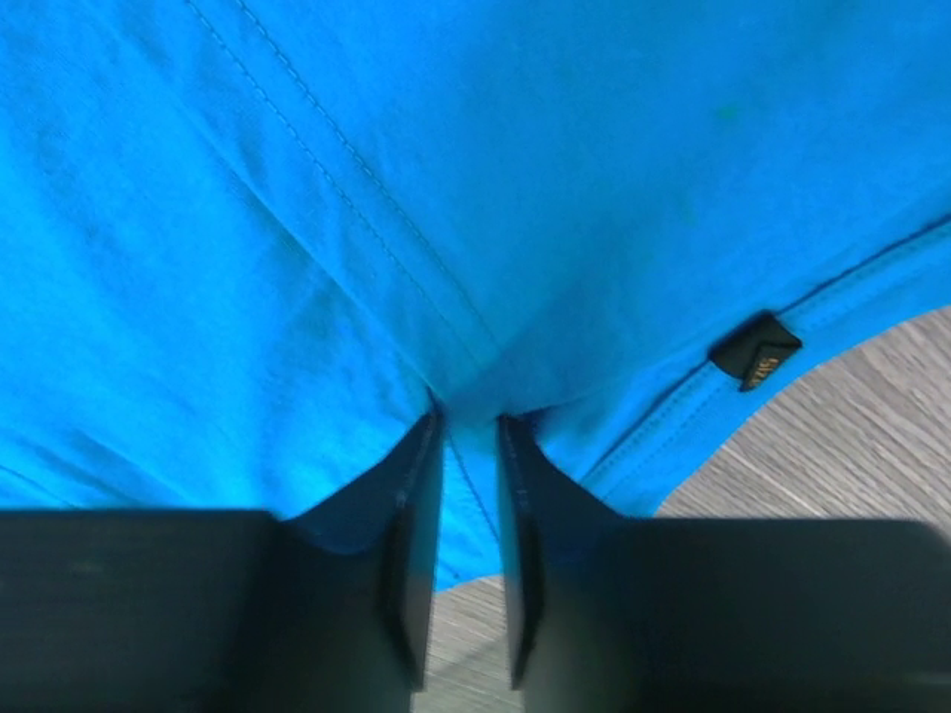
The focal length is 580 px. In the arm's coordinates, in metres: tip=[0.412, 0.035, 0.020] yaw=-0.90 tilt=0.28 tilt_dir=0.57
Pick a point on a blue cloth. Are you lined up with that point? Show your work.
Blue cloth: at (289, 219)
Going straight down, the gripper lands at: (466, 426)
Error right in the picture ≈ -0.036 m
Error up in the picture ≈ 0.055 m
Picture right, in the arm's axes = (cos(yaw), sin(yaw)) = (cos(-0.90), sin(-0.90)) = (0.622, -0.783)
Picture up, in the arm's axes = (-sin(yaw), cos(yaw)) = (0.783, 0.622)
Move = error right × picture right + error up × picture up = -0.036 × (0.622, -0.783) + 0.055 × (0.783, 0.622) = (0.021, 0.062) m
Target = tip + move = (0.412, 0.035) + (0.021, 0.062) = (0.433, 0.097) m
Length of the move = √(0.021² + 0.062²) = 0.065 m
Lined up (within 0.02 m)? 0.065 ≥ 0.02, so no
